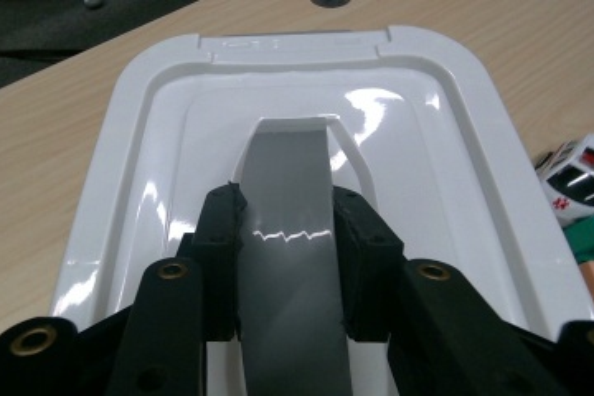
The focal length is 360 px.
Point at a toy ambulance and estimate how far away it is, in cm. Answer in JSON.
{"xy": [568, 169], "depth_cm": 24.4}
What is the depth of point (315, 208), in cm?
10.4
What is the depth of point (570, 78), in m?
0.325
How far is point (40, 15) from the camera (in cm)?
146.4
